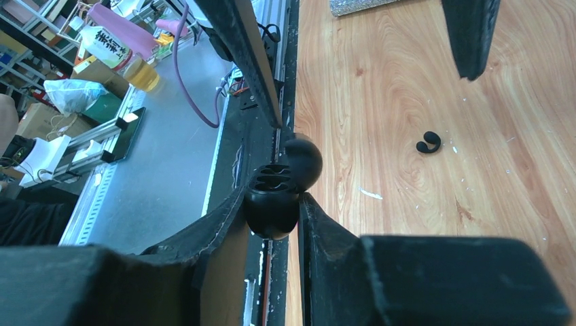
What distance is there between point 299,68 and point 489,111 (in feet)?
1.049

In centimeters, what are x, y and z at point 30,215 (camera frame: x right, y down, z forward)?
(-81.1, 17.3, 92.0)

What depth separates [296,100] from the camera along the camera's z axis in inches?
19.88

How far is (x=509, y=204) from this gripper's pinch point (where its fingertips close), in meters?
0.256

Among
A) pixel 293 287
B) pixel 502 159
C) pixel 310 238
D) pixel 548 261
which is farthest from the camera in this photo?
pixel 293 287

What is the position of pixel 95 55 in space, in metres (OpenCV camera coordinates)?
(-0.485, -0.271, 0.737)

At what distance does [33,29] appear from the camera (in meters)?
3.203

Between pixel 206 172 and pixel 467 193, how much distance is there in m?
0.405

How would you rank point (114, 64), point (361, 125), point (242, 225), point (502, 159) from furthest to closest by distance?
1. point (114, 64)
2. point (361, 125)
3. point (502, 159)
4. point (242, 225)

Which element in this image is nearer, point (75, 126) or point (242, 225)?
point (242, 225)

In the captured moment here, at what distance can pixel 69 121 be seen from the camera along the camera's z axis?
294.8 cm

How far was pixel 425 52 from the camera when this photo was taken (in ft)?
1.354

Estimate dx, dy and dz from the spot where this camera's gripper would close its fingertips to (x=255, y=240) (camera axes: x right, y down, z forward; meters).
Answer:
(-0.035, 0.093, 0.257)

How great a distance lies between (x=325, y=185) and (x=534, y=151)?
0.736 ft

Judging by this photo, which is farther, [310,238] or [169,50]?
[169,50]

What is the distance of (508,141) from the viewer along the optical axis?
303mm

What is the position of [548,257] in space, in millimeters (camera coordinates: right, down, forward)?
(223, 81, 245)

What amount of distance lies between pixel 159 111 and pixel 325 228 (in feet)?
2.490

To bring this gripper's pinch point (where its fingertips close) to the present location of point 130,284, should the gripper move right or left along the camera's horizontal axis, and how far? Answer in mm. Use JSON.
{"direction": "left", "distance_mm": 16}

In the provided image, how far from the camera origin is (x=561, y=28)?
0.332 metres

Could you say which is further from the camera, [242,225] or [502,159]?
[502,159]

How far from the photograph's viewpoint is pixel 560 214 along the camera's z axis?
25.4 centimetres

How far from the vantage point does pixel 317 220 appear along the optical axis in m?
0.099

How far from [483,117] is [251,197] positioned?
32.3cm

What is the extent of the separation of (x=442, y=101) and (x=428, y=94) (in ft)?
0.071

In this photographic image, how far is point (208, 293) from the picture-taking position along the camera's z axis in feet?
0.221

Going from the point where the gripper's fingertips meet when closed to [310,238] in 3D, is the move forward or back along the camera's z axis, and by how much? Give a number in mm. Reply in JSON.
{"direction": "back", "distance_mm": 62}
